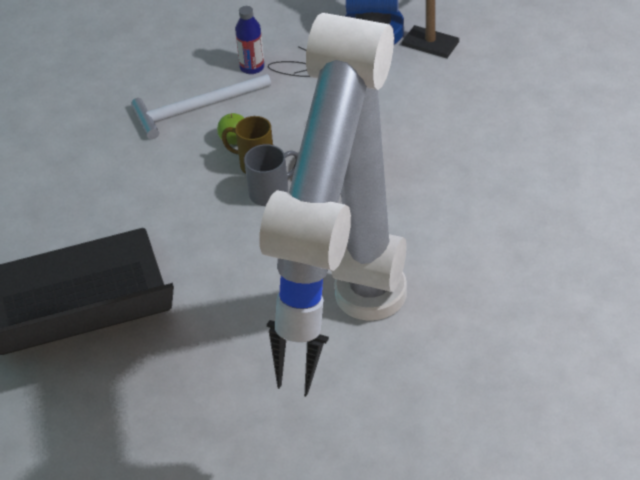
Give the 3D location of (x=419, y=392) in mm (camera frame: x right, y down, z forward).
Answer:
(174, 266, 2643)

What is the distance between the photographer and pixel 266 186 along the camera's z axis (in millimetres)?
2944

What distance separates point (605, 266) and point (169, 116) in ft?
3.175

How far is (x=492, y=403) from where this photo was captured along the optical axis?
2618mm

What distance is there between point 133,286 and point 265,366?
1.042 ft

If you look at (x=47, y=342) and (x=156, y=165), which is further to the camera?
(x=156, y=165)

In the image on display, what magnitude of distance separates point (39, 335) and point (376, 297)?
60.7cm

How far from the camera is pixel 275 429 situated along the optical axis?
8.546 ft

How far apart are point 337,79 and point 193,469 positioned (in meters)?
0.724

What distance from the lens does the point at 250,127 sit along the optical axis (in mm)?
3040

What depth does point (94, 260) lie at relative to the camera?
289.1 centimetres

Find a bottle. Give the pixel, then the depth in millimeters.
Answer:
(249, 42), 3205 millimeters

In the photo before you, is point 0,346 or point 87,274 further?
point 87,274

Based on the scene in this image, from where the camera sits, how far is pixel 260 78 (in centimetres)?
321.7

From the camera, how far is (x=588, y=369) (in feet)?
8.719

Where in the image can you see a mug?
(267, 172)

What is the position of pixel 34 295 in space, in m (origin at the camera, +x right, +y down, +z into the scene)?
(-0.534, 0.104, 2.836)

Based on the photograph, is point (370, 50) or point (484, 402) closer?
point (370, 50)

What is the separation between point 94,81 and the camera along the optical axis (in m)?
3.281
